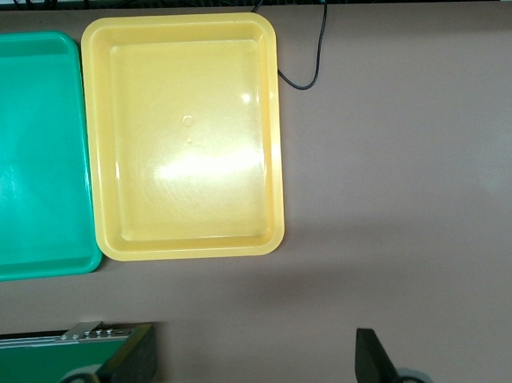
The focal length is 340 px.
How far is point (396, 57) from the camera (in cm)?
50.0
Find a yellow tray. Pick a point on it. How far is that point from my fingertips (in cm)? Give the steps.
Where the fingertips would meet: pixel (259, 336), depth ~ 16.4 cm
Yellow tray: pixel (182, 105), depth ~ 49.2 cm
Forward = object depth - fingertip depth = 49.2 - 16.4 = 32.8 cm
Right of the fingertips ~ -13.2 cm
Down from the fingertips ~ -21.6 cm
Total distance = sqrt(forward**2 + right**2 + down**2) = sqrt(32.8**2 + (-13.2)**2 + (-21.6)**2) = 41.4 cm
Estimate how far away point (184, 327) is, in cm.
51.4
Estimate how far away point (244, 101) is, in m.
0.49
